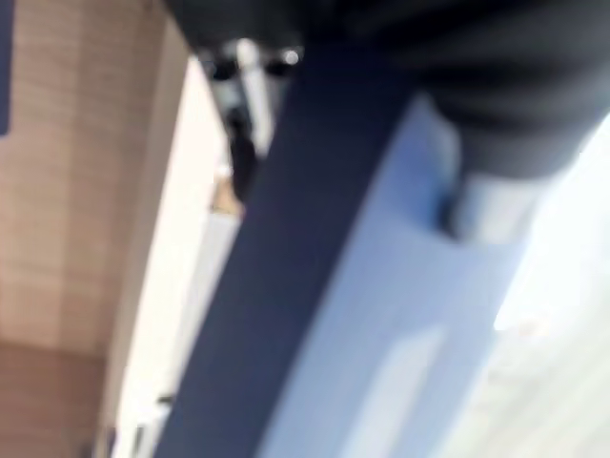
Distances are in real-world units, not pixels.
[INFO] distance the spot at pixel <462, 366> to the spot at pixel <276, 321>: 104 mm
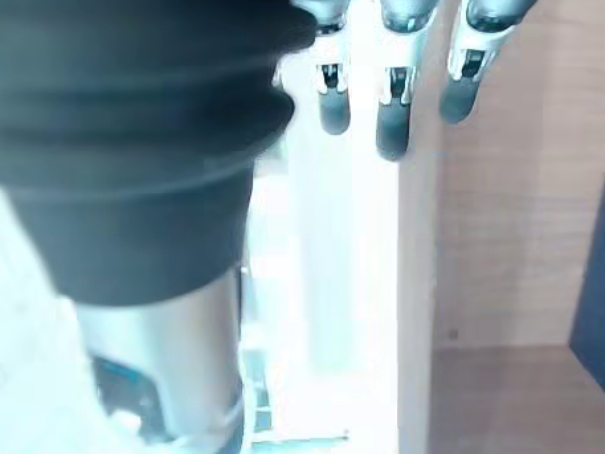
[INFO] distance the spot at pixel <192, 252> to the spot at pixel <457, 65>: 110 mm
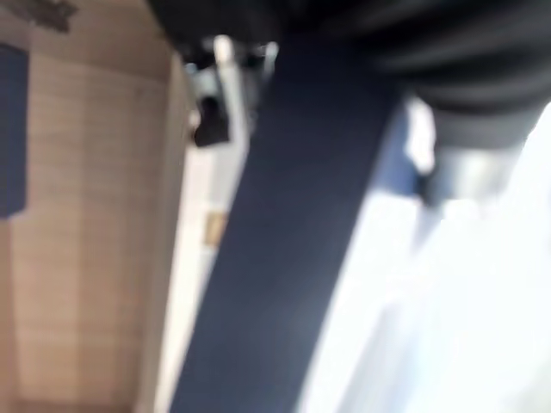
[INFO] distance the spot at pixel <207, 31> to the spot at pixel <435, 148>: 86 mm
